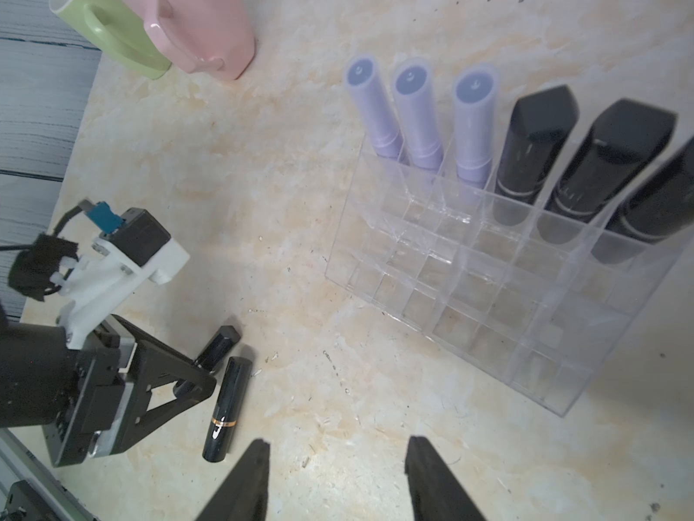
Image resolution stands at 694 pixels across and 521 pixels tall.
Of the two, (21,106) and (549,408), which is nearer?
(549,408)

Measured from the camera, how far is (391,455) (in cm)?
19.0

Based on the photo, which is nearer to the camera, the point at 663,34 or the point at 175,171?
the point at 663,34

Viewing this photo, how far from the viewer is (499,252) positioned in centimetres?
19.0

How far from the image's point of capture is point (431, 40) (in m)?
0.243

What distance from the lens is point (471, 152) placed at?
13.6 centimetres

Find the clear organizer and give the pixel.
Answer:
[488,293]

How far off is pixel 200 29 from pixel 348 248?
228 mm

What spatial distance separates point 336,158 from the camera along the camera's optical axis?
0.839 feet

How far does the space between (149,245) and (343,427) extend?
0.588 feet

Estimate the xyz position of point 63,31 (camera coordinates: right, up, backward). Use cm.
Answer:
(-43.9, 32.9, -45.7)

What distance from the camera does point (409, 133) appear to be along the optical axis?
14.4 cm

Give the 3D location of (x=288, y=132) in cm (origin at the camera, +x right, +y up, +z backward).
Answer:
(-5.7, 11.3, -28.4)

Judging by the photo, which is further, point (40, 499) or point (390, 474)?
point (40, 499)

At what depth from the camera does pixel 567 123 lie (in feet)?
0.333

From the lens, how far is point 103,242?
0.182m

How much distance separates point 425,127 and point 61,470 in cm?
50.2

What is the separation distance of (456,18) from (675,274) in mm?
216
